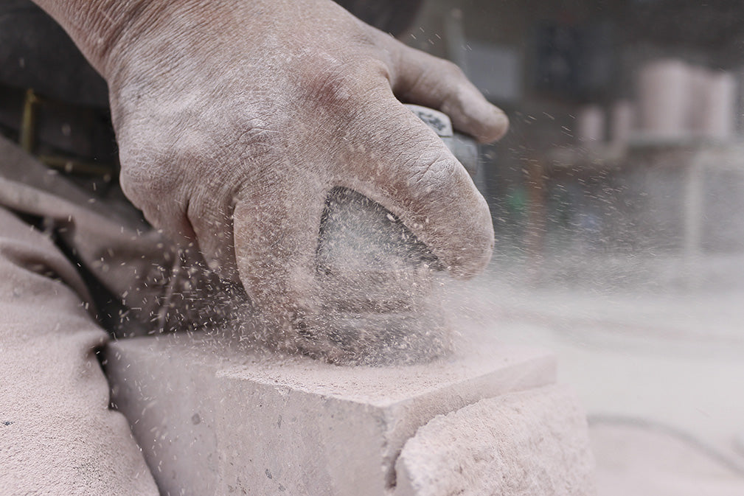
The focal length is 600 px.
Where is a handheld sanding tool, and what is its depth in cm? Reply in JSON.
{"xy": [380, 276], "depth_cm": 20.1}
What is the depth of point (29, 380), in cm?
20.2
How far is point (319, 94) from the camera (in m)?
0.202
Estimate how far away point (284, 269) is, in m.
0.200
